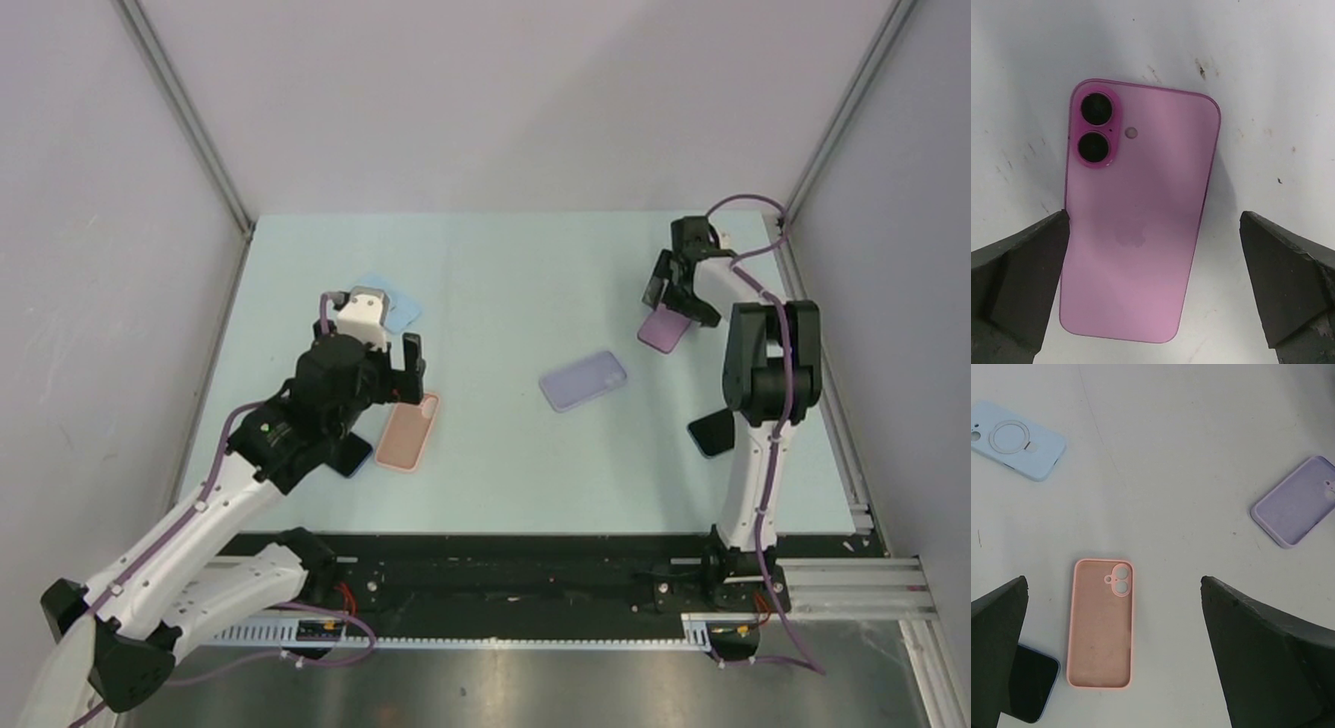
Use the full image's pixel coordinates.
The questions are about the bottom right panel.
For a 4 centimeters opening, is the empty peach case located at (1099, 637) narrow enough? no
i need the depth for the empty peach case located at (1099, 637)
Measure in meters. 0.353 meters
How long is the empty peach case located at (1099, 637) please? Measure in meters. 0.151 meters
